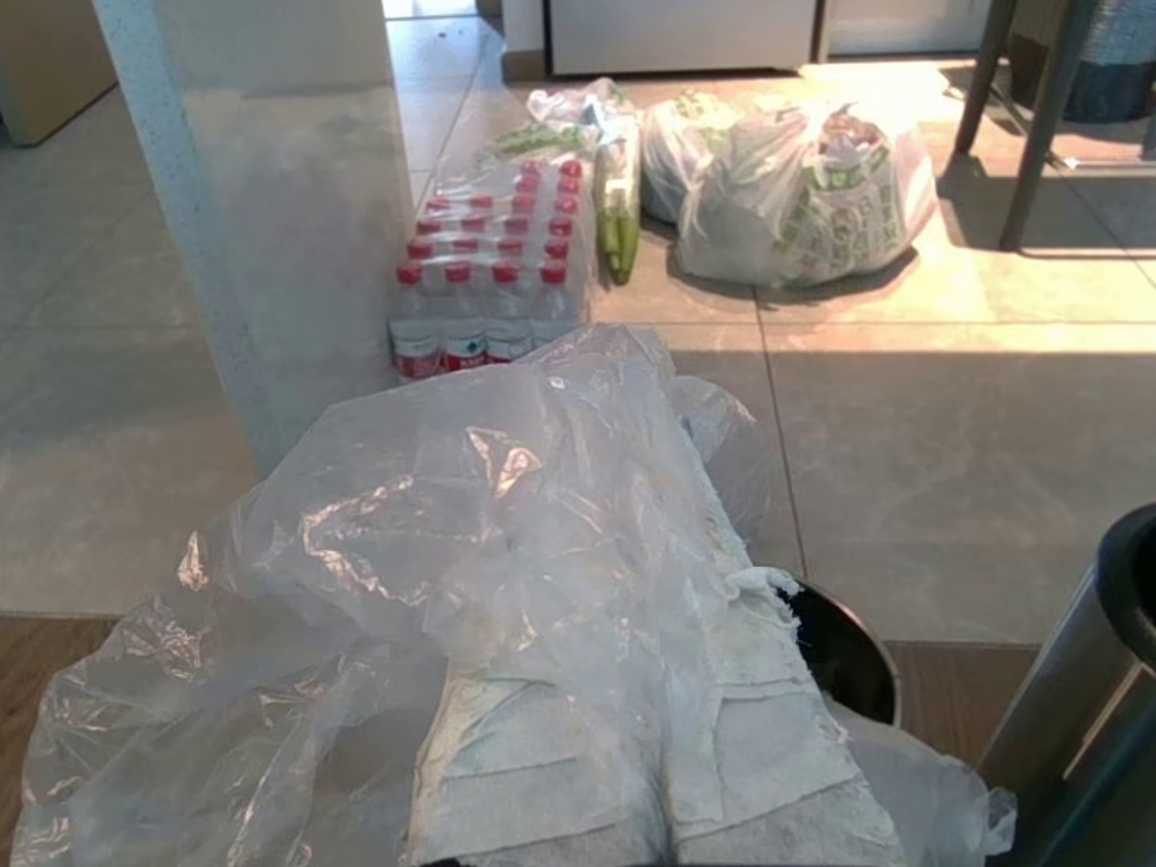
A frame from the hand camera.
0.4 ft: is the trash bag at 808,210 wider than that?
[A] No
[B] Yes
B
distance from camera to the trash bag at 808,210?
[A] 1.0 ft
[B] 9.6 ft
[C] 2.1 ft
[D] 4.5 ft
D
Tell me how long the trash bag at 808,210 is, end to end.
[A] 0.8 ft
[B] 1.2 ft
B
